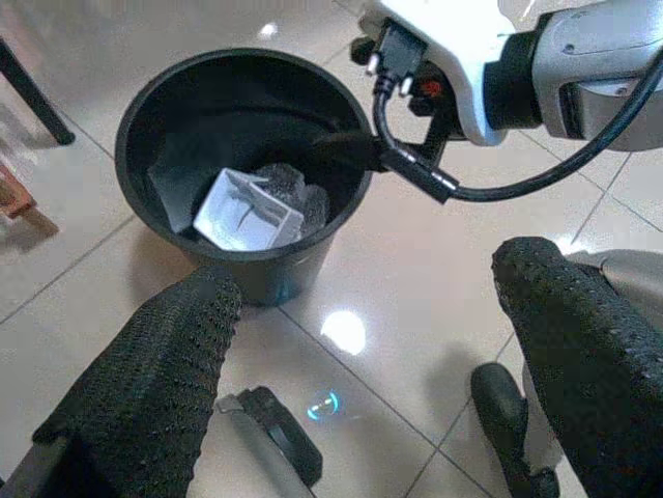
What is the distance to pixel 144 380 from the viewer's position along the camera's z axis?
0.061 metres

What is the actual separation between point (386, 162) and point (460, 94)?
4.6 centimetres

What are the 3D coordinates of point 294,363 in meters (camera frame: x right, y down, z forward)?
(-0.061, 0.152, 0.575)

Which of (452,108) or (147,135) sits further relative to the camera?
(147,135)

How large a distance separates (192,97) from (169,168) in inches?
3.35

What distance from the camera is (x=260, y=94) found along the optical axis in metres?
0.488

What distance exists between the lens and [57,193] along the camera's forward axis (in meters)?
0.616

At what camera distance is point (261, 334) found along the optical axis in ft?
1.915

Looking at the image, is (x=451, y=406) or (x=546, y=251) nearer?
(x=546, y=251)

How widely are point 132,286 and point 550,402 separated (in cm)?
60.5

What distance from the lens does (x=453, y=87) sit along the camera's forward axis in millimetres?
190

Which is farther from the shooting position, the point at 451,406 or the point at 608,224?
the point at 608,224

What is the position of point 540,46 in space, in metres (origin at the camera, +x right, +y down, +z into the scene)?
(0.085, -0.087, 0.179)

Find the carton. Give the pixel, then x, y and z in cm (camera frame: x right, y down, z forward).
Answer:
(244,213), at (-13.0, -5.3, 58.1)

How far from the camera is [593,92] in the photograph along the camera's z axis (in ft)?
0.560

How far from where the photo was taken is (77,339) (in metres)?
0.555

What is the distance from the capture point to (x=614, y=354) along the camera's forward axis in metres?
0.061

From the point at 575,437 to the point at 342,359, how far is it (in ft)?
1.732
